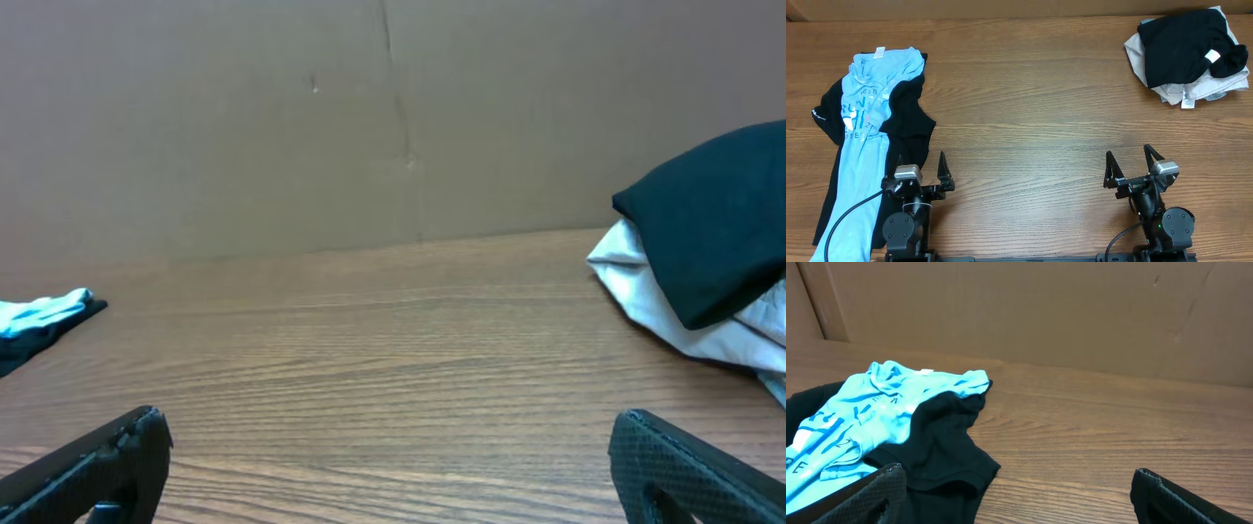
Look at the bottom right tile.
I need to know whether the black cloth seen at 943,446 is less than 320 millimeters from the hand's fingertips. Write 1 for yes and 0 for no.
1

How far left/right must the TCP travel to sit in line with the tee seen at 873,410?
left by 20.7 centimeters

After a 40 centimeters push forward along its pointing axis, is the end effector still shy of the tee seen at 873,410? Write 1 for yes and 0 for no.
0

